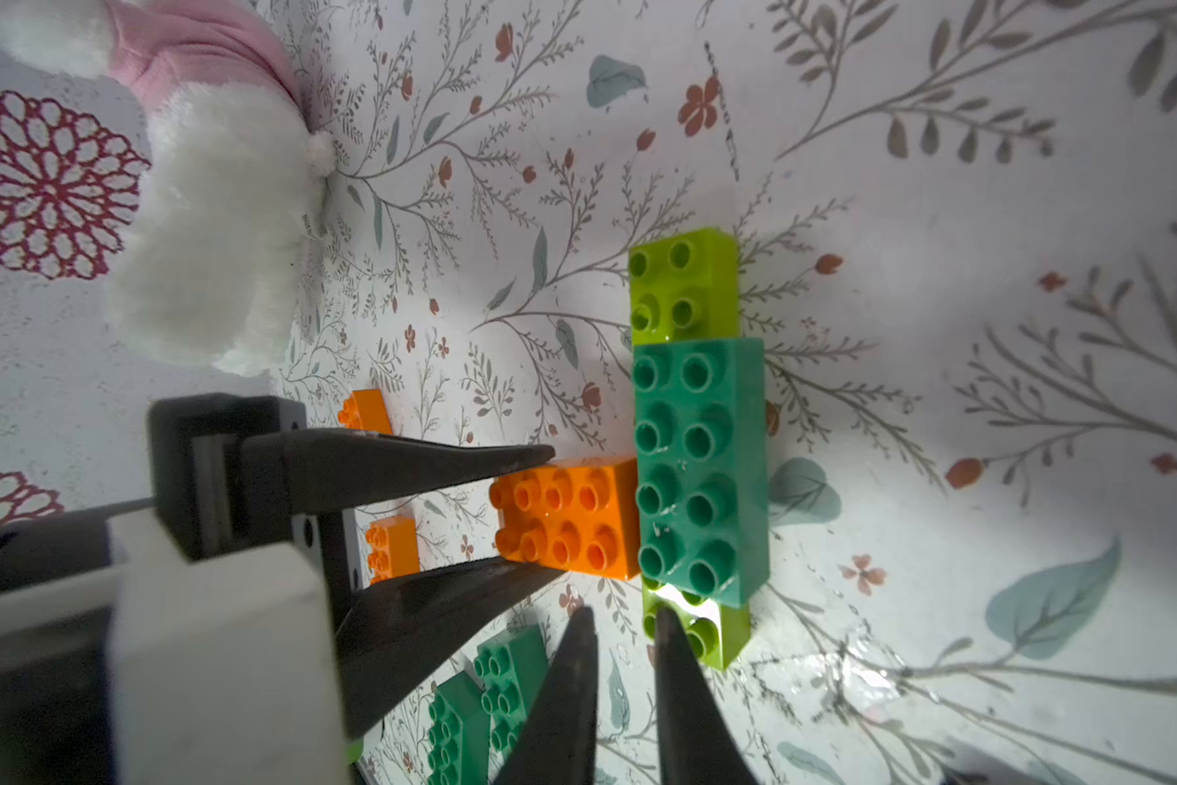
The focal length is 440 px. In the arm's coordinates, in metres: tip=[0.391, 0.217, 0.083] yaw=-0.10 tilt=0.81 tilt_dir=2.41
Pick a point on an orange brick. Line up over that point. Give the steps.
Orange brick: at (566, 506)
Where the gripper would land: (696, 588)
Gap right in the picture ≈ -0.045 m
Gap up in the picture ≈ 0.014 m
Picture right, in the arm's axes = (cos(yaw), sin(yaw)) = (cos(-0.10), sin(-0.10)) = (0.995, -0.100)
Picture up, in the arm's axes = (-sin(yaw), cos(yaw)) = (0.100, 0.995)
Move = gap right × picture right + gap up × picture up = -0.045 × (0.995, -0.100) + 0.014 × (0.100, 0.995) = (-0.043, 0.018) m
Target = tip + move = (0.391, 0.217) + (-0.043, 0.018) = (0.348, 0.235) m
Distance to move = √((-0.043)² + 0.018²) = 0.047 m
Lined up before the move (within 0.02 m)? 0.047 ≥ 0.02, so no
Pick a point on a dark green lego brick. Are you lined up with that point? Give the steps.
Dark green lego brick: at (697, 381)
Where the gripper would land: (696, 588)
Gap right in the picture ≈ 0.000 m
Gap up in the picture ≈ 0.051 m
Picture right, in the arm's axes = (cos(yaw), sin(yaw)) = (cos(-0.10), sin(-0.10)) = (0.995, -0.100)
Picture up, in the arm's axes = (-sin(yaw), cos(yaw)) = (0.100, 0.995)
Move = gap right × picture right + gap up × picture up = 0.000 × (0.995, -0.100) + 0.051 × (0.100, 0.995) = (0.005, 0.051) m
Target = tip + move = (0.391, 0.217) + (0.005, 0.051) = (0.396, 0.268) m
Distance to move = √(0.005² + 0.051²) = 0.051 m
Lined up (within 0.02 m)? 0.051 ≥ 0.02, so no
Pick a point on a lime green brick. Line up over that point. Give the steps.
Lime green brick: at (684, 271)
Where the gripper would land: (696, 588)
Gap right in the picture ≈ -0.011 m
Gap up in the picture ≈ 0.081 m
Picture right, in the arm's axes = (cos(yaw), sin(yaw)) = (cos(-0.10), sin(-0.10)) = (0.995, -0.100)
Picture up, in the arm's axes = (-sin(yaw), cos(yaw)) = (0.100, 0.995)
Move = gap right × picture right + gap up × picture up = -0.011 × (0.995, -0.100) + 0.081 × (0.100, 0.995) = (-0.003, 0.082) m
Target = tip + move = (0.391, 0.217) + (-0.003, 0.082) = (0.388, 0.299) m
Distance to move = √((-0.003)² + 0.082²) = 0.082 m
Lined up before the move (within 0.02 m)? 0.082 ≥ 0.02, so no
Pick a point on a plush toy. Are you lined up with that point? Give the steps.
Plush toy: at (203, 269)
Where the gripper would land: (696, 588)
Gap right in the picture ≈ -0.351 m
Gap up in the picture ≈ 0.117 m
Picture right, in the arm's axes = (cos(yaw), sin(yaw)) = (cos(-0.10), sin(-0.10)) = (0.995, -0.100)
Picture up, in the arm's axes = (-sin(yaw), cos(yaw)) = (0.100, 0.995)
Move = gap right × picture right + gap up × picture up = -0.351 × (0.995, -0.100) + 0.117 × (0.100, 0.995) = (-0.338, 0.152) m
Target = tip + move = (0.391, 0.217) + (-0.338, 0.152) = (0.053, 0.369) m
Distance to move = √((-0.338)² + 0.152²) = 0.371 m
Lined up (within 0.02 m)? 0.371 ≥ 0.02, so no
